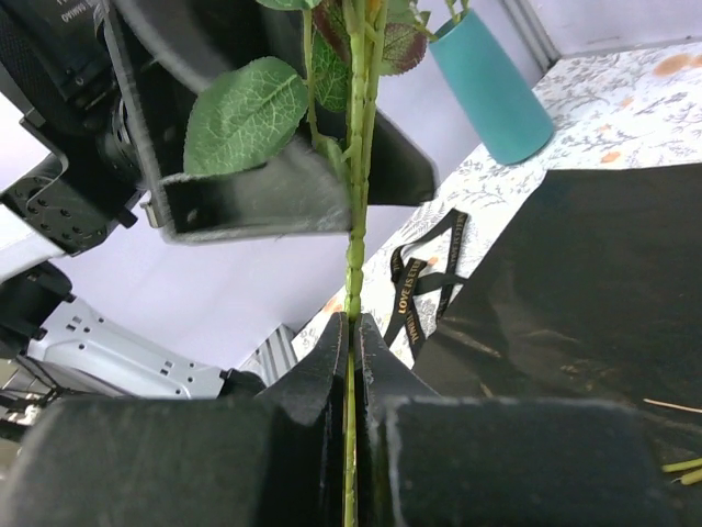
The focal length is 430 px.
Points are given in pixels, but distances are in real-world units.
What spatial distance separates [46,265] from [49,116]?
0.284m

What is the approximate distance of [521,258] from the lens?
508mm

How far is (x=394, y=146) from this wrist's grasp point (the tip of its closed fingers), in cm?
6.4

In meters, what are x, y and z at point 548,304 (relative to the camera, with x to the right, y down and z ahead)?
(0.202, 0.038, 0.446)

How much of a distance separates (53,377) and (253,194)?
2.503 ft

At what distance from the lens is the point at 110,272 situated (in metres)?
0.733

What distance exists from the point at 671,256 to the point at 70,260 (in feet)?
2.726

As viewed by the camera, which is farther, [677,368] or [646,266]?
[646,266]

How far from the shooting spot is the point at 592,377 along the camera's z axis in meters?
0.369

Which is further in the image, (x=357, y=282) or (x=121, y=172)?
(x=121, y=172)

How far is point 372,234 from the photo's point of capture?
0.837m

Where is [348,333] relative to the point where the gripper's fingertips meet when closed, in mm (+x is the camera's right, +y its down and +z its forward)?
(0, -1, -29)

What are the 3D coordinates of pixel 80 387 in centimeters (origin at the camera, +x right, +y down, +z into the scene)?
(-47.4, 20.5, 73.3)

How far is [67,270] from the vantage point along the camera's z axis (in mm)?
716

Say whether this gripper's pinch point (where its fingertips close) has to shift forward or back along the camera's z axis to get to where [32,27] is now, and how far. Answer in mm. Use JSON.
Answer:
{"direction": "forward", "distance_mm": 42}

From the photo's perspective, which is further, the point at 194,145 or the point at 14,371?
the point at 14,371

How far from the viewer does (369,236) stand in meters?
0.839

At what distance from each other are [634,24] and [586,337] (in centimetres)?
53.0

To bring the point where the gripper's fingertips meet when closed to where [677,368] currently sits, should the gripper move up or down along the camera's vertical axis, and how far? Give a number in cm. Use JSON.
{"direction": "down", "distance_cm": 5.8}

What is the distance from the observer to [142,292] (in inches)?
29.98

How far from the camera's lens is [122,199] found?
264 millimetres

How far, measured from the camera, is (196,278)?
0.781 metres

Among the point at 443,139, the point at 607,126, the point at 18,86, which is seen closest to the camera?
the point at 18,86

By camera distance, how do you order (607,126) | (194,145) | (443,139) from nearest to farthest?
(194,145)
(607,126)
(443,139)

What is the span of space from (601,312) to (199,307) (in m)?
0.662

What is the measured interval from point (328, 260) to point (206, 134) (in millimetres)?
706

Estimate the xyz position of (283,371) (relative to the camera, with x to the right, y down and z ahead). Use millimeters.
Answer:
(-124, 178, 742)
